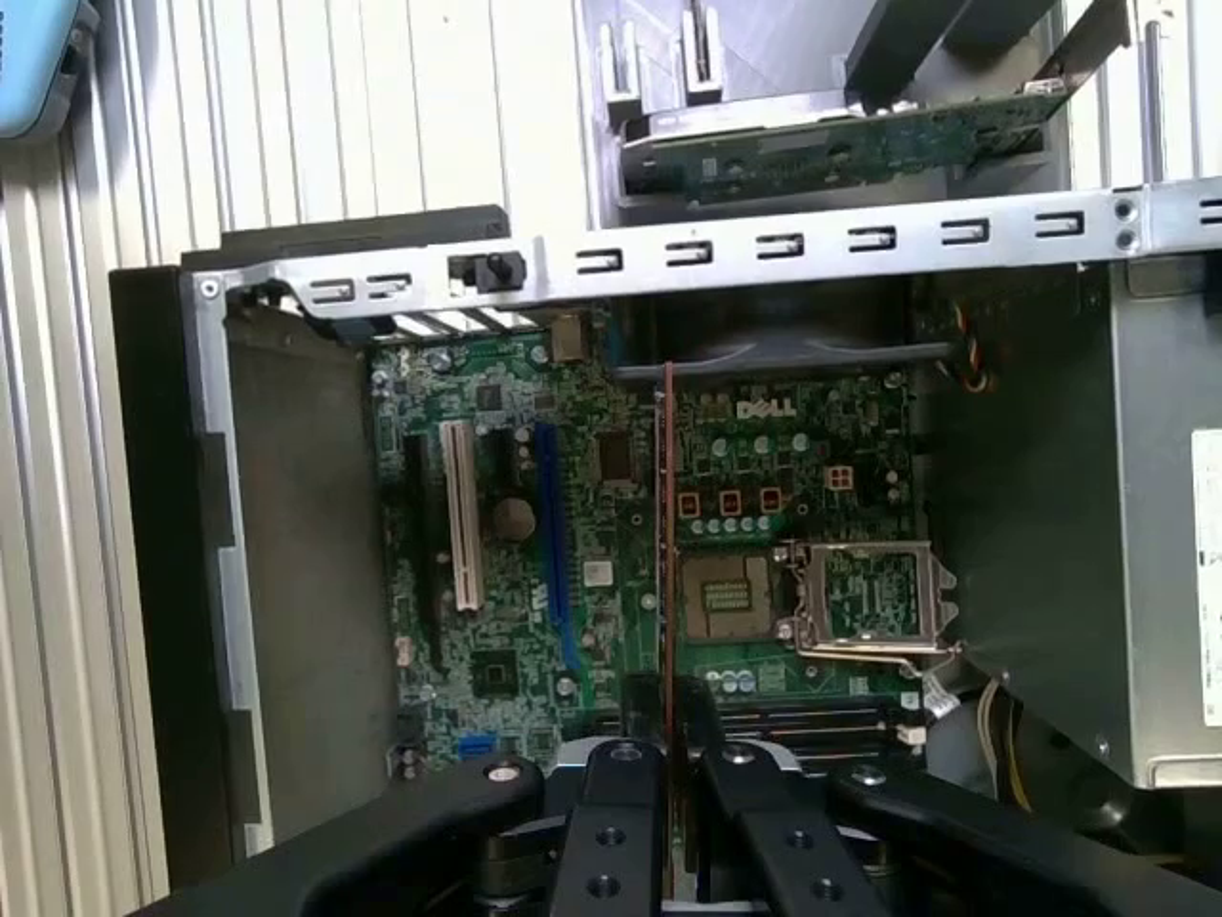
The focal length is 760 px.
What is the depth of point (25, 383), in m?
0.376
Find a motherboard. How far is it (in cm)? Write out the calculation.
Pixel: (520, 476)
Edges: (386, 551), (915, 516)
Span in pixels = √((915 - 386)² + (551 - 516)²) = 530 px
Actual span ≈ 24.5 cm
Depth = focal length × actual span / span in pixels = 760 × 24.5 / 530 = 35.1 cm
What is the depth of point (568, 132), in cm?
35.1
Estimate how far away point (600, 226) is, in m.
0.352
